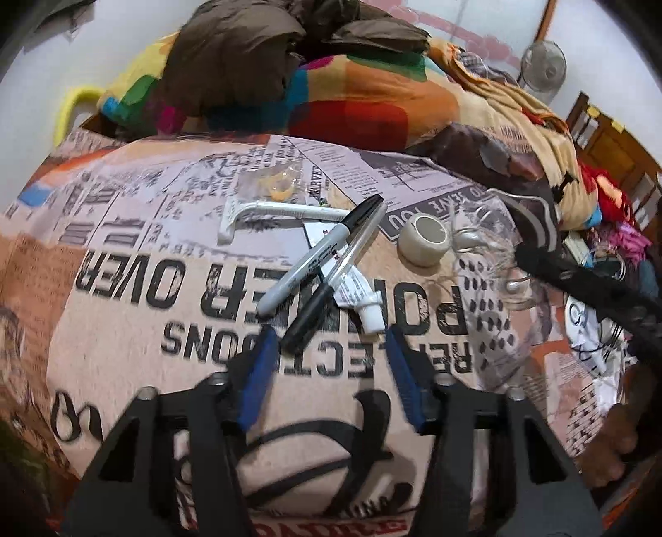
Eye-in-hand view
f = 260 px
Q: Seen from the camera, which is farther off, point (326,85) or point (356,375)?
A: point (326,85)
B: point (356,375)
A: A
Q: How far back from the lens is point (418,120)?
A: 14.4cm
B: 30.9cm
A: B
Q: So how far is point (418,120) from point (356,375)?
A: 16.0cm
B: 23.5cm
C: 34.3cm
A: C
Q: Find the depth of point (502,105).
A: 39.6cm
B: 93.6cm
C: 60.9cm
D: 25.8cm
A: A
